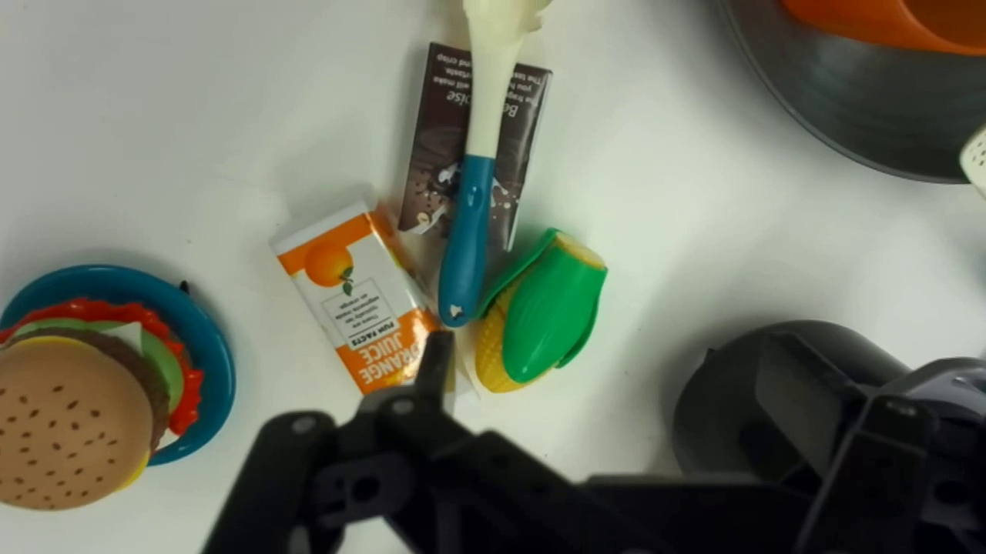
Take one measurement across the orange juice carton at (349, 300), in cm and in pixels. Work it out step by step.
Actual size ≈ 3.8 cm
Endpoints: (317, 321), (403, 267)
Apparent size = sqrt((403 - 317)^2 + (321 - 267)^2) = 102 px
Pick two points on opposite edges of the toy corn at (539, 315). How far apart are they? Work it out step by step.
Actual size ≈ 7.2 cm
Endpoints: (488, 390), (586, 247)
Apparent size = sqrt((586 - 488)^2 + (390 - 247)^2) = 173 px
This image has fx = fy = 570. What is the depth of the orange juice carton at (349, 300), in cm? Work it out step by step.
Distance = focal length * actual size / apparent size = 570 * 3.8 / 102 = 21.2 cm
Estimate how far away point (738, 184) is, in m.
0.26
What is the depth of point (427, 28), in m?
0.23
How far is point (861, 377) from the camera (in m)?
0.23
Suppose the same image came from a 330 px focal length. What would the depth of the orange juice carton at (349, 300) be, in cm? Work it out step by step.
Distance = focal length * actual size / apparent size = 330 * 3.8 / 102 = 12.3 cm
